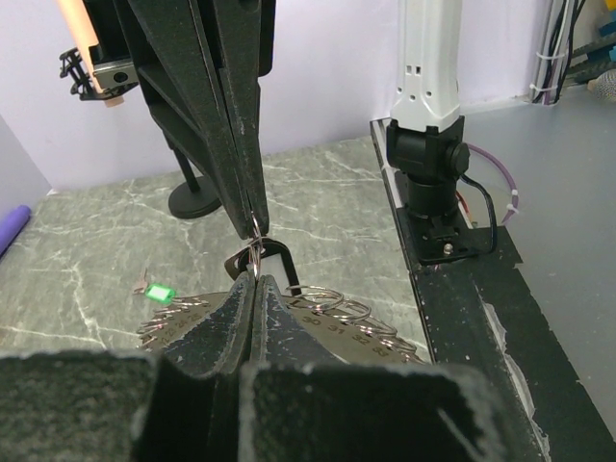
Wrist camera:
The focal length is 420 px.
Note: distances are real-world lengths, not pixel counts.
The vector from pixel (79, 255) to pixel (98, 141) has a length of 11.0 inches.
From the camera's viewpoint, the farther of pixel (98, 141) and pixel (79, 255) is pixel (98, 141).
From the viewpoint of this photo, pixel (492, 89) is 30.8 inches away.
